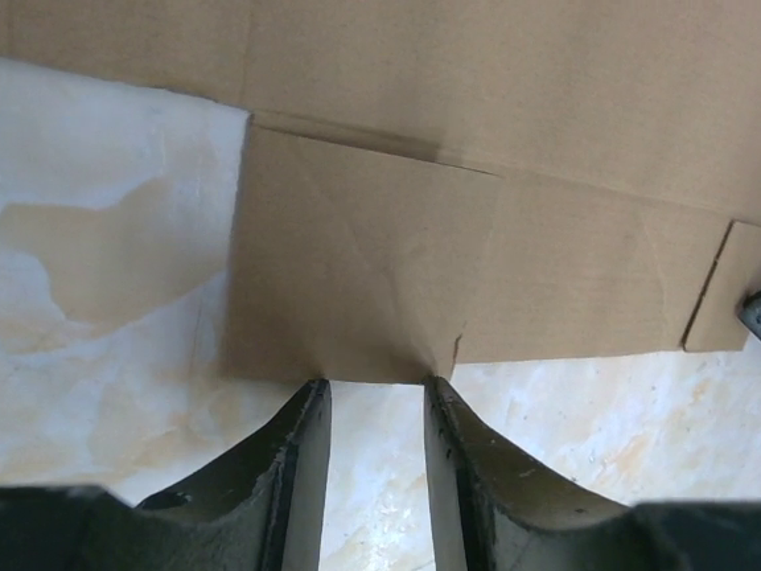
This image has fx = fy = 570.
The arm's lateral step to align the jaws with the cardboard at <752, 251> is 16.0 centimetres to the right.
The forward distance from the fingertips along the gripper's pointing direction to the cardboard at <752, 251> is 9.5 centimetres.
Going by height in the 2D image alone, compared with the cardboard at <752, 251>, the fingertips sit lower.
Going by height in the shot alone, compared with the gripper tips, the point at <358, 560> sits lower.
